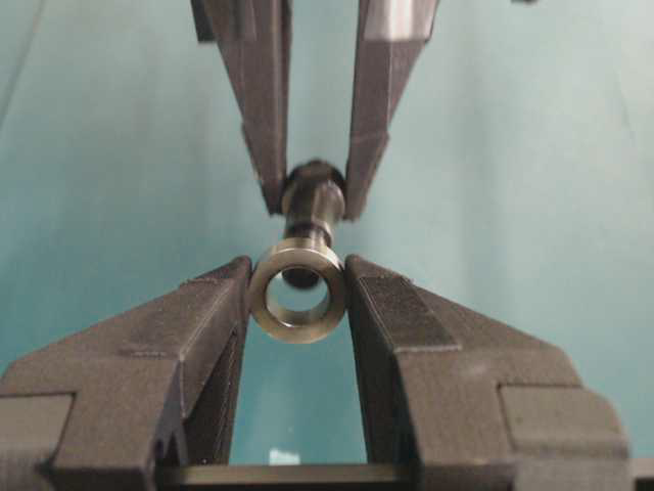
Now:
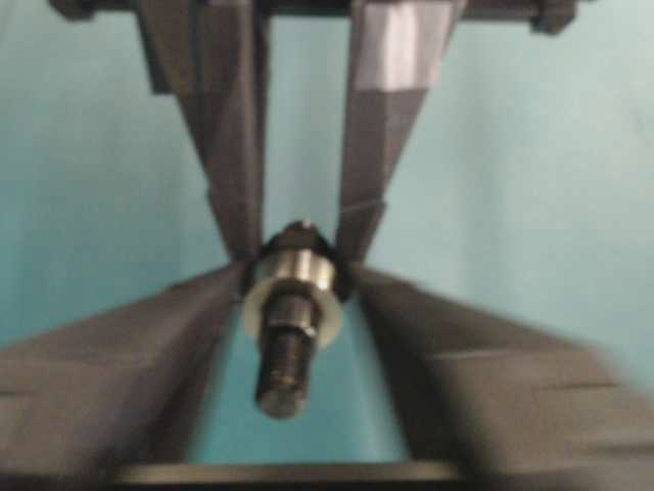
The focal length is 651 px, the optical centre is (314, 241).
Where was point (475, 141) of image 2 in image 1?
[471, 130]
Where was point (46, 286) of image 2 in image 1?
[73, 257]
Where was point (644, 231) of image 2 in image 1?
[629, 214]
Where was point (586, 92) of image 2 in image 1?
[575, 87]
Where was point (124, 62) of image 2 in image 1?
[144, 56]
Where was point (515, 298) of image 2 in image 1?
[508, 273]
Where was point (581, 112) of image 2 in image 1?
[571, 104]
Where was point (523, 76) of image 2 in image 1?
[517, 71]
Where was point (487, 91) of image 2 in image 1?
[483, 85]
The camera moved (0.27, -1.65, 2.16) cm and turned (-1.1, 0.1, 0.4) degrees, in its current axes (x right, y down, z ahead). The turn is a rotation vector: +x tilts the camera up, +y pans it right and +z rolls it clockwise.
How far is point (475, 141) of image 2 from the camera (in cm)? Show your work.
Match in image 1: (471, 130)
Lens distortion: small
Without the rotation = (471, 130) rotated by (1.1, -0.1, -0.4) degrees = (470, 116)
Shift in y = 116 - 141 = -25 px
Pixels from centre = 116 - 241 = -125 px
Depth = (focal length * move down - pixels from centre * move ahead) / shift = (651 * (-1.65) - (-125) * 2.16) / (-25) = (-1074.15 - (-270)) / (-25) = -804.15 / (-25) = 32.2 cm
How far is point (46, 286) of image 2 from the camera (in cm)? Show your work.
Match in image 1: (73, 257)
Lens distortion: small
Without the rotation = (73, 257) rotated by (1.1, -0.1, -0.4) degrees = (72, 246)
Shift in y = 246 - 286 = -40 px
Pixels from centre = 246 - 241 = 5 px
Depth = (focal length * move down - pixels from centre * move ahead) / shift = (651 * (-1.65) - 5 * 2.16) / (-40) = (-1074.15 - 10.8) / (-40) = -1084.95 / (-40) = 27.1 cm
